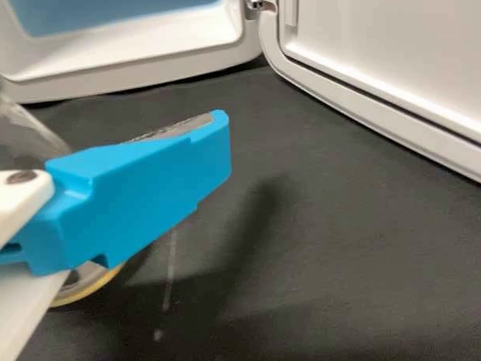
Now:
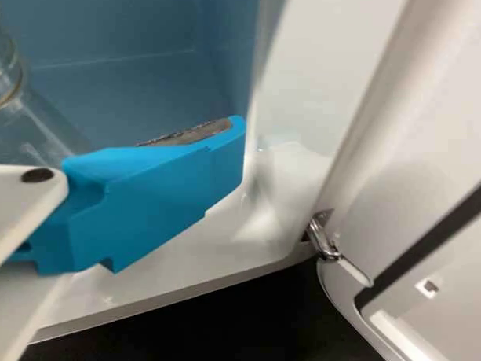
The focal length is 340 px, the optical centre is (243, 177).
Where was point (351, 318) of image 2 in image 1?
[274, 60]
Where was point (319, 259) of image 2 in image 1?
[256, 24]
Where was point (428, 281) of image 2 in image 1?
out of view
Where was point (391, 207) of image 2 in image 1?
out of view
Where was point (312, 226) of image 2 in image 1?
out of view
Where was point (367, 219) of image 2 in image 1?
out of view
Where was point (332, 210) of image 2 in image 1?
out of view
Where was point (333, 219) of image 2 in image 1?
out of view
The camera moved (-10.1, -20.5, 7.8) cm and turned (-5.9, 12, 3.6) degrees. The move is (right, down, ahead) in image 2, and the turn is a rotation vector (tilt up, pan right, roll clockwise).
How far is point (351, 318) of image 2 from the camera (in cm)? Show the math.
Same point in image 1: (274, 60)
Lens distortion: small
Without the rotation = (274, 60) rotated by (5.9, -12, -3.6) degrees = (193, 19)
Parallax in y = 19 − 318 = -299 px
Pixels from centre = 19 − 177 = -158 px
Depth = (focal length × move down − pixels from centre × move ahead) ÷ parallax = (340 × (-20.5) − (-158) × 7.8) ÷ (-299) = (-6970 − (-1232.4)) ÷ (-299) = -5737.6 ÷ (-299) = 19.2 cm
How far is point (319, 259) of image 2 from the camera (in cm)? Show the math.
Same point in image 1: (256, 24)
Lens distortion: small
Without the rotation = (256, 24) rotated by (5.9, -12, -3.6) degrees = (171, -22)
Parallax in y = -22 − 259 = -281 px
Pixels from centre = -22 − 177 = -199 px
Depth = (focal length × move down − pixels from centre × move ahead) ÷ parallax = (340 × (-20.5) − (-199) × 7.8) ÷ (-281) = (-6970 − (-1552.2)) ÷ (-281) = -5417.8 ÷ (-281) = 19.3 cm
